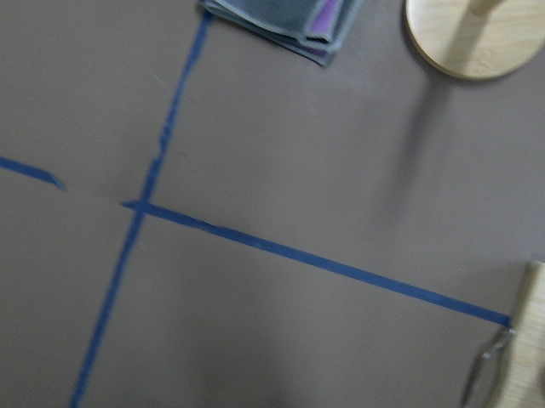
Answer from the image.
- depth of point (43, 376)
1. 212 mm 2. 359 mm
- 2. 359 mm
- Please verify whether the lens is less than 100 mm from point (247, 20).
1. No 2. Yes
- 1. No
- Is point (163, 85) at less than 220 mm from the camera?
1. No 2. Yes
- 1. No
- distance from camera to point (46, 283)?
1. 529 mm 2. 358 mm
- 2. 358 mm
- Looking at this photo, what's the depth of point (318, 212)?
1. 181 mm 2. 689 mm 3. 1343 mm 4. 353 mm
- 4. 353 mm
- Could you estimate how far point (438, 376) is from the camera?
1. 1509 mm 2. 354 mm 3. 931 mm 4. 574 mm
- 2. 354 mm
- Say the depth of point (470, 27).
1. 202 mm 2. 899 mm 3. 333 mm 4. 547 mm
- 3. 333 mm
- Point (247, 20) is how far from point (43, 376)?
1. 544 mm 2. 798 mm 3. 370 mm
- 3. 370 mm
